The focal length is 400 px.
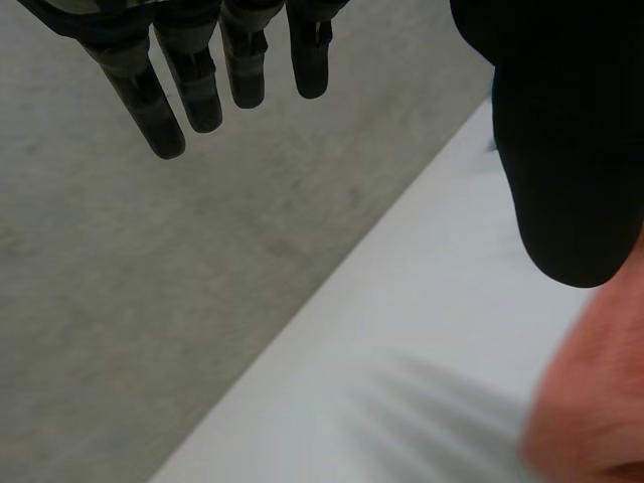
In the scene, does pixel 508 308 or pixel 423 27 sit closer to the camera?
pixel 508 308

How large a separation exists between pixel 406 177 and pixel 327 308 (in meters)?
0.35

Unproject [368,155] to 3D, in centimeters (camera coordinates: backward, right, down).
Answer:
(-79.9, 9.2, -18.1)

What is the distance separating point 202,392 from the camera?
0.68 meters

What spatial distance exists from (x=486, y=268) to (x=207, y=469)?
43.3 centimetres

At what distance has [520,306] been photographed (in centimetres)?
32.7

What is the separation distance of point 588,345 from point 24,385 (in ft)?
2.35

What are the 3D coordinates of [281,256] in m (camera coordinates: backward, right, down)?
(-0.731, -0.077, 0.021)

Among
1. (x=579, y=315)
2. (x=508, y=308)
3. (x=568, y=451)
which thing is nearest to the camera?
(x=568, y=451)

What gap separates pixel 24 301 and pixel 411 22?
885mm

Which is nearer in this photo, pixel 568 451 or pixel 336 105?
pixel 568 451

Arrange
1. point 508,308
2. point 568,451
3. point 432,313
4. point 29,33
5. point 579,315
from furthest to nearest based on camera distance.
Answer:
point 29,33 → point 432,313 → point 508,308 → point 579,315 → point 568,451

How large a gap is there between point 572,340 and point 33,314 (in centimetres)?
68.8

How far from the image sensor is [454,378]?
32.0cm

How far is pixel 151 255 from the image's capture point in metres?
0.65

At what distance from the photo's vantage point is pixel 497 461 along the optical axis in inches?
9.55

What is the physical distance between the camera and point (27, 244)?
1.933 ft

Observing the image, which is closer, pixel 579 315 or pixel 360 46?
pixel 579 315

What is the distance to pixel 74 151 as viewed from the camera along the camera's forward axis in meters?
0.61

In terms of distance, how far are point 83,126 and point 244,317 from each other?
1.331ft

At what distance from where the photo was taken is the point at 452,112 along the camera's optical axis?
875mm

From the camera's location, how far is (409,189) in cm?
81.3

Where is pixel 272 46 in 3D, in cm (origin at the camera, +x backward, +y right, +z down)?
(-73.0, -9.5, -36.9)
